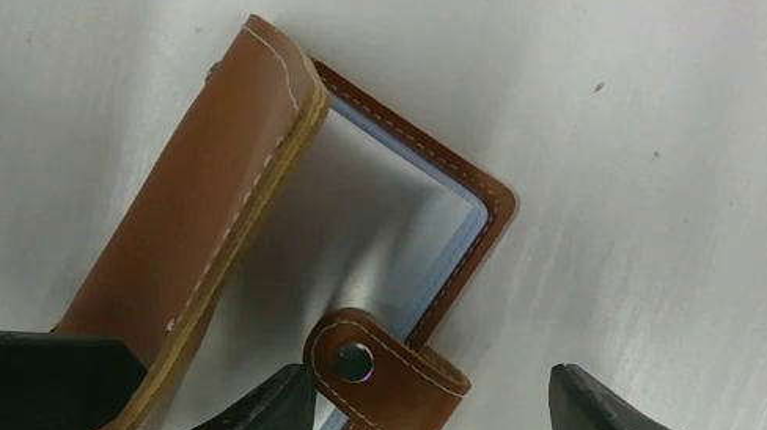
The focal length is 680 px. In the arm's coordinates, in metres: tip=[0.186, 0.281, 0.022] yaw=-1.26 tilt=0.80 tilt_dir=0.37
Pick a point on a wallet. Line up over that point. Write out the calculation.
Wallet: at (293, 160)
Where the gripper would land: (428, 375)
Offset right in the picture ~ -0.024 m
Offset up in the picture ~ 0.046 m
Picture right, in the arm's axes = (cos(yaw), sin(yaw)) = (cos(-1.26), sin(-1.26)) = (0.306, -0.952)
Picture up, in the arm's axes = (-sin(yaw), cos(yaw)) = (0.952, 0.306)
Move = offset right * picture right + offset up * picture up = -0.024 * (0.306, -0.952) + 0.046 * (0.952, 0.306) = (0.036, 0.037) m
New position = tip + move = (0.186, 0.281) + (0.036, 0.037) = (0.222, 0.318) m
Length of the move = sqrt(0.036**2 + 0.037**2) = 0.052 m
Lined up already (within 0.02 m)? 0.052 >= 0.02, so no
